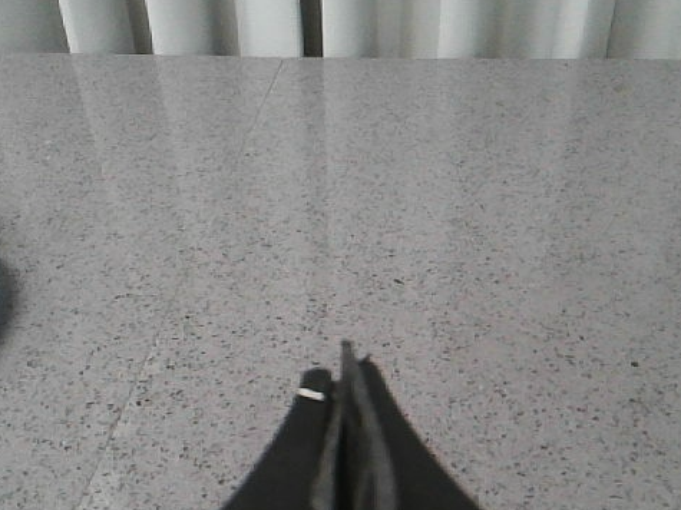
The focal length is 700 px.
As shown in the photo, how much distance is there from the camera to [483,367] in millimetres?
344

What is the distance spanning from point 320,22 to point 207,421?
49.3 cm

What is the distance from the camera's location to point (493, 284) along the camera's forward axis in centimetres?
39.6

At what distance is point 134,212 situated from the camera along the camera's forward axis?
0.465 meters

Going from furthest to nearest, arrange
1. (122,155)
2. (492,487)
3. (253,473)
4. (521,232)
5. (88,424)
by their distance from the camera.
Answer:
(122,155) > (521,232) > (88,424) > (492,487) > (253,473)

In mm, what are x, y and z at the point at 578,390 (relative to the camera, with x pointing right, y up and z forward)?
(109, -62, 331)

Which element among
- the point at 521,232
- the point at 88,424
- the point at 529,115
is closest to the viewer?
the point at 88,424

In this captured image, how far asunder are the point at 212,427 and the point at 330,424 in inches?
9.30

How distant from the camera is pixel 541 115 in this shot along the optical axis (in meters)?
0.577

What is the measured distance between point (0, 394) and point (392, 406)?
11.55 inches

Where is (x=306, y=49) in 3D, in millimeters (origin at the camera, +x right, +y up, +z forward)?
(-35, 211, 718)

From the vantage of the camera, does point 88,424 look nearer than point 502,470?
No

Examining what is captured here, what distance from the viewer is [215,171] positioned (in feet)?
1.675

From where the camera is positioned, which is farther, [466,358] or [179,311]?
[179,311]

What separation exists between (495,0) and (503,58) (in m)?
0.060

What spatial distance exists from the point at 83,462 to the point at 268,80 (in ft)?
1.411

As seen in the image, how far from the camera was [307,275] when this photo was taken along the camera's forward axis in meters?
0.406

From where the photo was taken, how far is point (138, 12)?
0.719m

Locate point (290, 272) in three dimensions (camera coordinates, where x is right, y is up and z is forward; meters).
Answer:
(-0.029, -0.010, 0.407)

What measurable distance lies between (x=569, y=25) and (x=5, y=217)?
0.521m

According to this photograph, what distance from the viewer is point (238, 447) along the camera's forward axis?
12.10 inches

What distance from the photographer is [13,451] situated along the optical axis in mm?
308

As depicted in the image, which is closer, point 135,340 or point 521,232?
point 135,340
